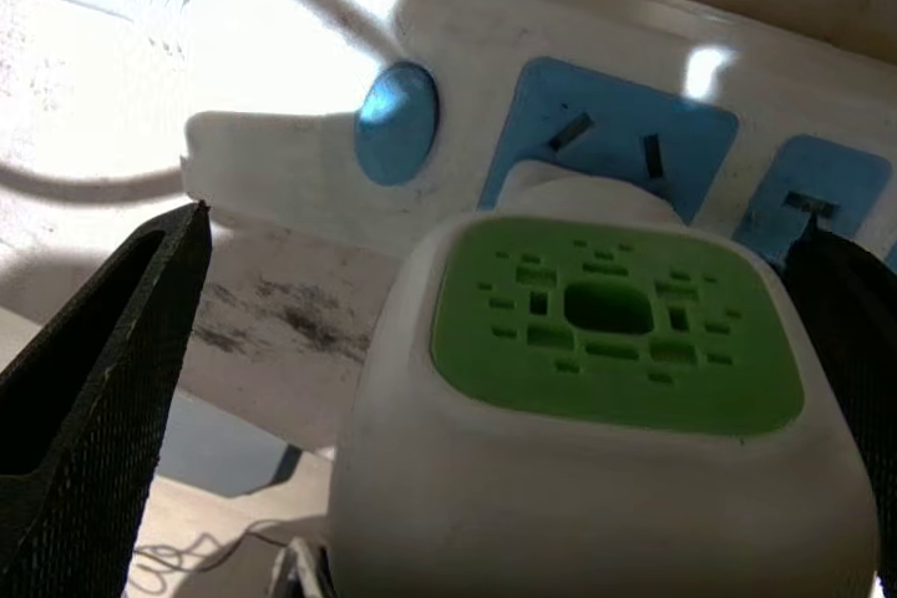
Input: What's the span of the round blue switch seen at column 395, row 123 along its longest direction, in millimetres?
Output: 20mm.
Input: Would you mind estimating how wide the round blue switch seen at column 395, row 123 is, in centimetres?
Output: 1.3cm.
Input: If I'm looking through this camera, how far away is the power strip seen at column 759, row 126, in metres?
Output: 0.126m.
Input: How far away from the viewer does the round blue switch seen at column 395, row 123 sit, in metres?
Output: 0.131m.
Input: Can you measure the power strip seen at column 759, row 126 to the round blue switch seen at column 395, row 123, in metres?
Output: 0.058m.
